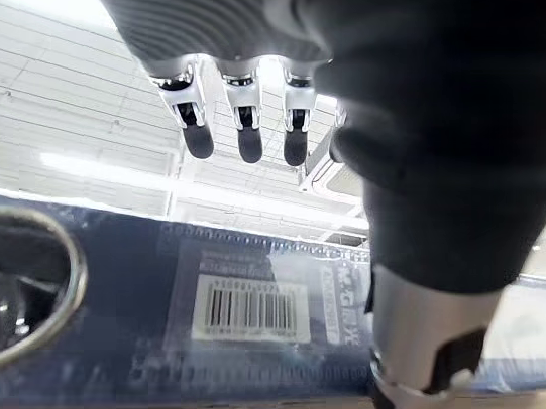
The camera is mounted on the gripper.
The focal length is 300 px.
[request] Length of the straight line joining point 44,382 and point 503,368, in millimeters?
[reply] Straight line: 162 millimeters.
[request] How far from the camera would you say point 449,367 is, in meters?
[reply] 0.069 meters or so.
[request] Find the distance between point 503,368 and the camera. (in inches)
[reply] The camera is 4.8 inches from point 503,368.
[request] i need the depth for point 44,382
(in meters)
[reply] Somewhere near 0.085 meters.
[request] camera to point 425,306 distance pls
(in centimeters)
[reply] Maybe 6.4 centimeters.
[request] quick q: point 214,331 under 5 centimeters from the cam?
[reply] No.
